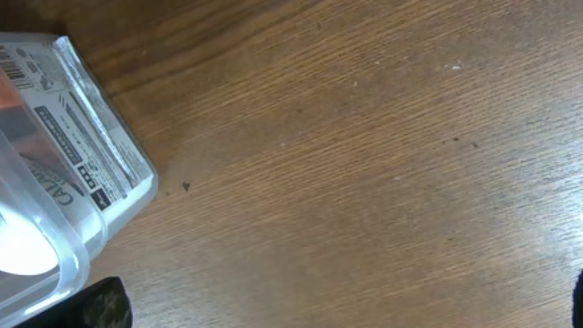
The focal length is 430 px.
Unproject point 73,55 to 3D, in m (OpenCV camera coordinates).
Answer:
(-0.118, -0.060, 0.245)

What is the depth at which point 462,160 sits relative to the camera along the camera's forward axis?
24.1 cm

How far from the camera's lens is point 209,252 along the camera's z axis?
0.958ft

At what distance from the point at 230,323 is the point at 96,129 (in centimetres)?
15.8

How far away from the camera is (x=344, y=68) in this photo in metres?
0.24

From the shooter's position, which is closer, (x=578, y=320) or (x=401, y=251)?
(x=578, y=320)

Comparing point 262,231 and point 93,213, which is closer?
point 93,213

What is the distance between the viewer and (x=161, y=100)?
264 mm

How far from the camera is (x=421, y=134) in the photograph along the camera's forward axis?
241mm

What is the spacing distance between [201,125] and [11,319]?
0.13 meters

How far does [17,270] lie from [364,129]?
17.7 centimetres

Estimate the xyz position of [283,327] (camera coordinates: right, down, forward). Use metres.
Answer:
(-0.004, 0.111, 0.301)

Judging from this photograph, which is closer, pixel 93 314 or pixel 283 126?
pixel 93 314

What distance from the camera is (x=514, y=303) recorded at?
0.865 feet

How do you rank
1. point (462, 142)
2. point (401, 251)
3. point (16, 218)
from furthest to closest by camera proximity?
1. point (401, 251)
2. point (462, 142)
3. point (16, 218)

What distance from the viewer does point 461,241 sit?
257mm

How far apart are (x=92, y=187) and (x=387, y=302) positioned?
7.37 inches

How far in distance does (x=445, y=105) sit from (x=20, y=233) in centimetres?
20.9

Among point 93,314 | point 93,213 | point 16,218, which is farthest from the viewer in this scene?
point 93,213

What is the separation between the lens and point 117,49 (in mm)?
259

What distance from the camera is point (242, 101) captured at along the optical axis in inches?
10.02

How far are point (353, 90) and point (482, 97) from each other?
0.07 m

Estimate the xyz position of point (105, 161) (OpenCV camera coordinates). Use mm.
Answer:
(-96, -2, 236)
